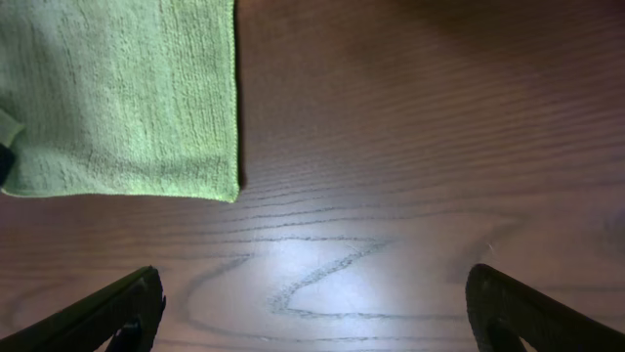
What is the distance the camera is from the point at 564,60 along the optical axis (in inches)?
7.17

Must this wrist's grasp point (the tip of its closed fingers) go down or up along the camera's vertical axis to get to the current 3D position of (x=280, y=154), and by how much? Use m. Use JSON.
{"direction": "up", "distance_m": 0.049}

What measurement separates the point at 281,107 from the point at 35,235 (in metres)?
0.268

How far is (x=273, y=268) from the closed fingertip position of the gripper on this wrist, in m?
0.162

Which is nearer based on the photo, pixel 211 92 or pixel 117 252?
pixel 211 92

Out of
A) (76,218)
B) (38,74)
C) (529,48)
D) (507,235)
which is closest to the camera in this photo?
(529,48)

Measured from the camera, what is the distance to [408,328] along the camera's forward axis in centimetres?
23.7

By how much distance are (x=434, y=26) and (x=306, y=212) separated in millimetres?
148

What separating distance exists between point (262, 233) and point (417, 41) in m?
0.172

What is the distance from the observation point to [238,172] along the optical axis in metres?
0.239

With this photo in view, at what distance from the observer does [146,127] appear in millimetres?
248

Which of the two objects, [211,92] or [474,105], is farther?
[211,92]

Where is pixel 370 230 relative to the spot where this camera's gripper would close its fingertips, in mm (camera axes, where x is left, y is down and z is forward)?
(-44, 5, 132)

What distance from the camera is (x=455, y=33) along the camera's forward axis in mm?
191

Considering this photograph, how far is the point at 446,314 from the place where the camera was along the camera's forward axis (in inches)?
9.01

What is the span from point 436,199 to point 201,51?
0.193 metres

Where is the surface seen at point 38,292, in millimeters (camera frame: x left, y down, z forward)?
(266, 116, 308)

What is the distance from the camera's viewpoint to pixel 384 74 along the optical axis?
20.4 centimetres

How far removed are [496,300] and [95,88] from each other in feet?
0.956

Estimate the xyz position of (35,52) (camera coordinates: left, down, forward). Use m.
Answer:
(0.219, -0.098, 0.251)

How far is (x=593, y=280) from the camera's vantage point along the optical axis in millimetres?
203

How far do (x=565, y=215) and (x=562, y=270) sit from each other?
3.8 cm

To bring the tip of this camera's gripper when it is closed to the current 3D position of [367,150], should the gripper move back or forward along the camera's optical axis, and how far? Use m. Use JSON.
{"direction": "forward", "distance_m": 0.121}

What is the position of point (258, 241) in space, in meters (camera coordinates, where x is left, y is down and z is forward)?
(0.040, 0.052, 0.248)

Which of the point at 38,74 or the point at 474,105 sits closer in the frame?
the point at 474,105

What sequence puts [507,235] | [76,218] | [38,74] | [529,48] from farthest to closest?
[76,218] > [38,74] > [507,235] > [529,48]

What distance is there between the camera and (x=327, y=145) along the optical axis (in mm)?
221
